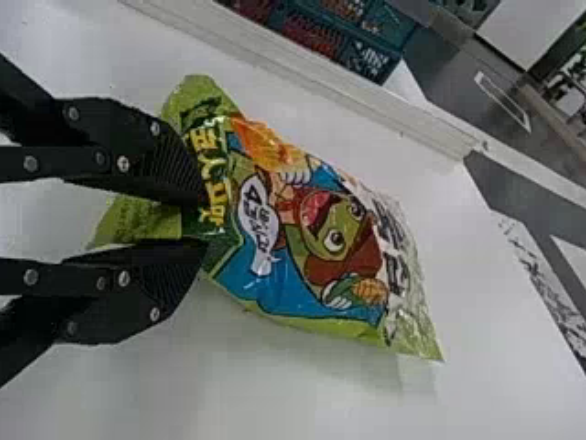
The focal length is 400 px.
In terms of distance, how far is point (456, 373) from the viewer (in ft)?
1.01

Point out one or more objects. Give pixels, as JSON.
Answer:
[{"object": "snack bag", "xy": [301, 228]}]

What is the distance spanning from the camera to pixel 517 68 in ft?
29.22

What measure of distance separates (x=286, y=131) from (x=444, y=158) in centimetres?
30.3

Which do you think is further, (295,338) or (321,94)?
(321,94)

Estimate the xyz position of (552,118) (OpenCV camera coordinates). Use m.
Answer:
(4.510, -1.774, 6.501)

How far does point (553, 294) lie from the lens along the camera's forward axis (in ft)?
7.34

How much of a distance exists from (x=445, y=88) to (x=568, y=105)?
4509 mm

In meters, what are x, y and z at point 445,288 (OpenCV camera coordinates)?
(0.150, 0.067, 0.378)

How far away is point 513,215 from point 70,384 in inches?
121.65

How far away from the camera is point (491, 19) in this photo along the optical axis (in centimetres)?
845.4

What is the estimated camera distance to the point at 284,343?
0.25 metres

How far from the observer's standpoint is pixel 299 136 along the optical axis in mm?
432

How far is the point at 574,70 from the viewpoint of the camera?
6.98 m

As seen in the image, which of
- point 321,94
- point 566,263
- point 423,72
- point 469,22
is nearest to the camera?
point 321,94

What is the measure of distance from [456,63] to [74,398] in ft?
21.37

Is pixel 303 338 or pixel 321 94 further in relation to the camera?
pixel 321 94

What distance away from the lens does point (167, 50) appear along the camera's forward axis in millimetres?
415
